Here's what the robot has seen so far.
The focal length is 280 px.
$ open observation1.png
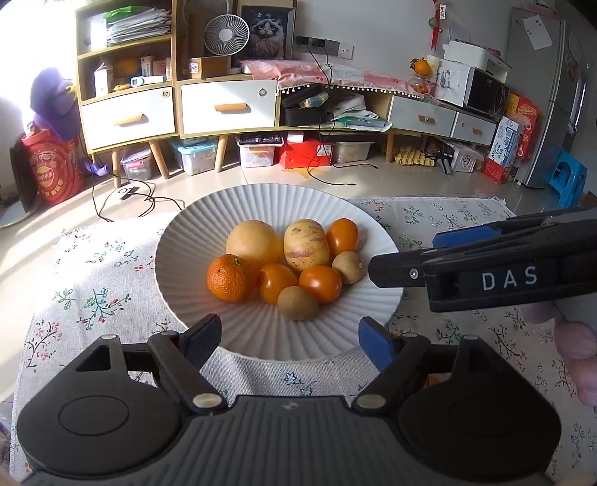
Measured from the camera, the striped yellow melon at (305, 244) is 22.0 centimetres away.
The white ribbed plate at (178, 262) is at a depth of 21.2 centimetres.
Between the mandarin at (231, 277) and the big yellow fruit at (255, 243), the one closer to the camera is the mandarin.
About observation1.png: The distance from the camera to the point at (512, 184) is 149.0 centimetres.
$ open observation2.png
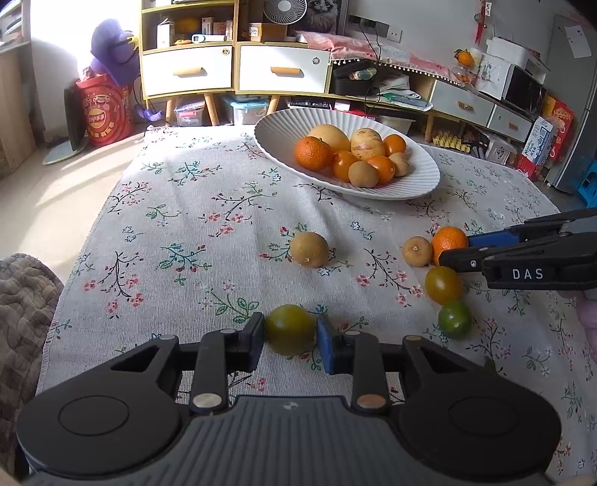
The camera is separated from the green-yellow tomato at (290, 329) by 13.7 centimetres.
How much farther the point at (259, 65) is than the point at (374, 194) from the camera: 67.9 centimetres.
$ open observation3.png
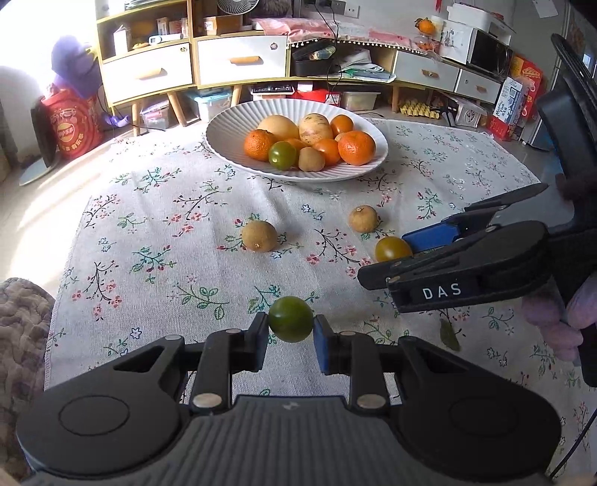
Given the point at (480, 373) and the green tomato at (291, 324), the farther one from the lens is the green tomato at (291, 324).
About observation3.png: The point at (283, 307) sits 14.7 centimetres from the camera.
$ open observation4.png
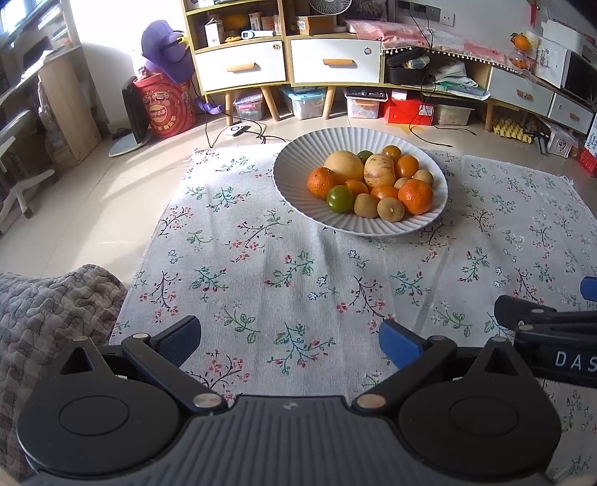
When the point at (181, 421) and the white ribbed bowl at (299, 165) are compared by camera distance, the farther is the white ribbed bowl at (299, 165).
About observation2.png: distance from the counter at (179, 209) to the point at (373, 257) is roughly 16.8 centimetres
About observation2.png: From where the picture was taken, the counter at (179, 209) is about 22.7 centimetres away.
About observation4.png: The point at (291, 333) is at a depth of 22.8 centimetres.
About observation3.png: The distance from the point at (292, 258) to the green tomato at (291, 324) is 8.1 centimetres.
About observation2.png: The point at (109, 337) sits 13.8 centimetres from the camera.
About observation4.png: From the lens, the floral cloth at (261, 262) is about 27.5 centimetres away.
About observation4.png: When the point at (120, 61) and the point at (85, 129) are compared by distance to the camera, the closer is the point at (120, 61).
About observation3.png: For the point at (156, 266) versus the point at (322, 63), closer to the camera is the point at (156, 266).
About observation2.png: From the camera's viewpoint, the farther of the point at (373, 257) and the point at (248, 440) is the point at (373, 257).
